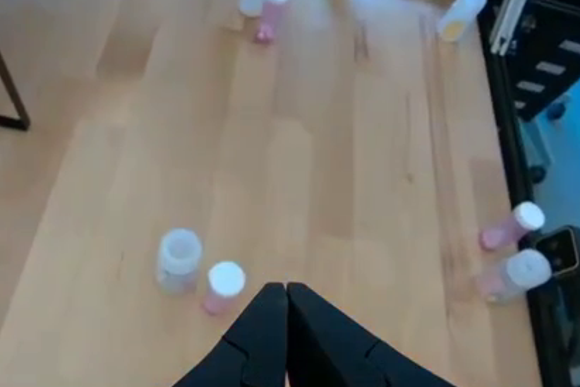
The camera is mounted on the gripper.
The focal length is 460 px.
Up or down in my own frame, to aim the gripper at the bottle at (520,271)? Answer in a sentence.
The gripper should go down.

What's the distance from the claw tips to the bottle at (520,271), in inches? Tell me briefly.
Looks like 14.8 inches.

